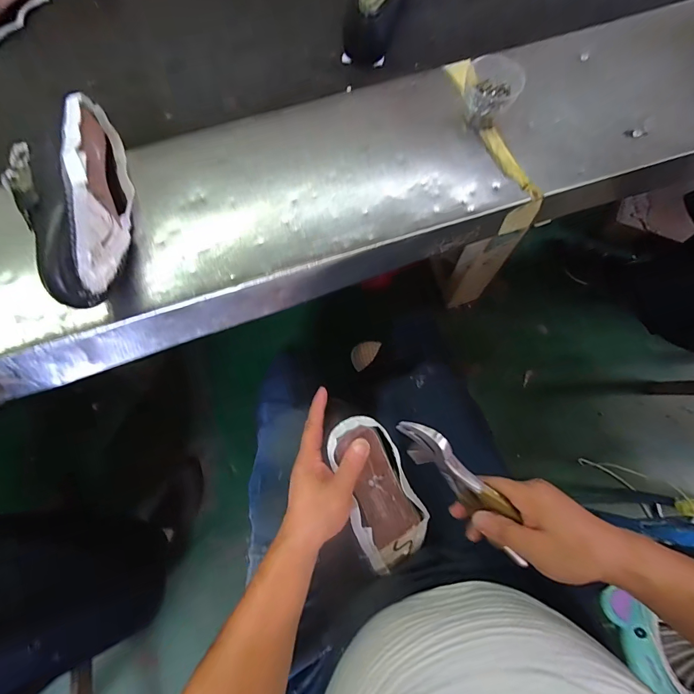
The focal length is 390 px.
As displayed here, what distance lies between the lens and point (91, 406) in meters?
1.060

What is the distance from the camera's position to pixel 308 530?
1.226 ft

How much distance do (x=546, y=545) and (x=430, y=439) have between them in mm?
128

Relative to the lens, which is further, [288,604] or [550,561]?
[288,604]

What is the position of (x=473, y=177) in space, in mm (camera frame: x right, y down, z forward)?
(147, -196, 448)

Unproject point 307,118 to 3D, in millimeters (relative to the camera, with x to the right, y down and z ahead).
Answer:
(-51, -290, 490)

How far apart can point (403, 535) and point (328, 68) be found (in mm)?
638

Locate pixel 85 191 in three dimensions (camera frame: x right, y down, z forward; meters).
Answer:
(-0.245, -0.145, 0.361)

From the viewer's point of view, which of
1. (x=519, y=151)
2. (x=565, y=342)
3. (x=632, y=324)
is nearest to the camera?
(x=519, y=151)

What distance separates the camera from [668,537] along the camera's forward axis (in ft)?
1.804

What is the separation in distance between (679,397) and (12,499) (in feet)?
5.753

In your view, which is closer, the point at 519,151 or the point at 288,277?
the point at 288,277

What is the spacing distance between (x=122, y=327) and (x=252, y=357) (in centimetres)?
61.7

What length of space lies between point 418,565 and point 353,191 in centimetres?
44.6

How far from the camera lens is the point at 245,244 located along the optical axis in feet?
1.426

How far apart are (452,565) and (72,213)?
0.534 m

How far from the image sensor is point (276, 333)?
39.27 inches

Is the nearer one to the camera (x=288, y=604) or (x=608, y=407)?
(x=288, y=604)

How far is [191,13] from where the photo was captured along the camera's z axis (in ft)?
2.037

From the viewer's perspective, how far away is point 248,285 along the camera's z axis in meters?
0.414

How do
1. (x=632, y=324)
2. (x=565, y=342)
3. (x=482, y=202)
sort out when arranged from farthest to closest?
1. (x=565, y=342)
2. (x=632, y=324)
3. (x=482, y=202)

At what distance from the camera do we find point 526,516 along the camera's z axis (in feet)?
1.126

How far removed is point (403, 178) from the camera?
0.453 metres
